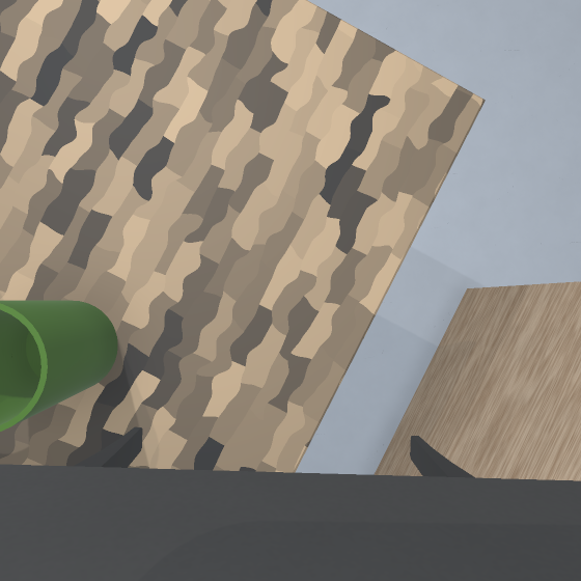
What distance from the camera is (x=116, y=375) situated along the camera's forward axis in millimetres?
330

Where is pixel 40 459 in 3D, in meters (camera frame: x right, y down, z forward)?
(-0.182, 0.123, 0.326)

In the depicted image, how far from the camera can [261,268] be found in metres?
0.339

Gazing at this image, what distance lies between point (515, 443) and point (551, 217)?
61.8cm

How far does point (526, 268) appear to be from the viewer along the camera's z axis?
0.994 meters

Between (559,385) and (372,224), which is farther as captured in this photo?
(559,385)

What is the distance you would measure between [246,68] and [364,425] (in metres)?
0.798

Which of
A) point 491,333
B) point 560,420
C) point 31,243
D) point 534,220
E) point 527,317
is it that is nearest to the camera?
point 31,243

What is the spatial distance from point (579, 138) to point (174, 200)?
1.039 metres

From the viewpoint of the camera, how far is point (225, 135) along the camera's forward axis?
0.340 m

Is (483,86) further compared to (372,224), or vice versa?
(483,86)

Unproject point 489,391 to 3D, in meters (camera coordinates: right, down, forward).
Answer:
(0.317, 0.161, 0.711)

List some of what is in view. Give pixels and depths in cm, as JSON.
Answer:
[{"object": "mug", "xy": [63, 349], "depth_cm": 24.3}]

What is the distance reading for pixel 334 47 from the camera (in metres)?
0.347

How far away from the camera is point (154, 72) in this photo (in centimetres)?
33.8

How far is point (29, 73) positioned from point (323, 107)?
0.221 meters

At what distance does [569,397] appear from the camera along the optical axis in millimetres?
545

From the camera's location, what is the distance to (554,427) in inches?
21.38
